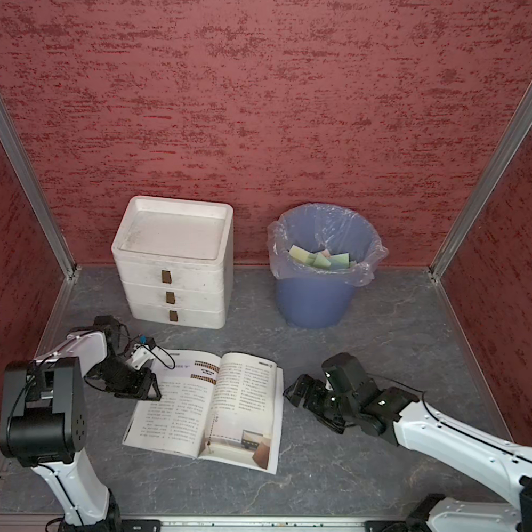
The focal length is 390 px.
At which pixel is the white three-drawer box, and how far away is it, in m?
(174, 259), 0.907 m
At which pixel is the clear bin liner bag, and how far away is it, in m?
(307, 227), 1.006 m
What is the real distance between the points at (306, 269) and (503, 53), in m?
0.599
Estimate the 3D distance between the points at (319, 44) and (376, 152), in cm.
29.7
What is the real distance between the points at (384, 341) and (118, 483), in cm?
75.7
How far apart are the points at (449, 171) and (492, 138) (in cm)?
11.1
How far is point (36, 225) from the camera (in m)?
1.094
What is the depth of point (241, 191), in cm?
104.8
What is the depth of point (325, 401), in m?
0.746
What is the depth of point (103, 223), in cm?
113.9
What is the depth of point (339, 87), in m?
0.843
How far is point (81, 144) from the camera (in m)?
0.953
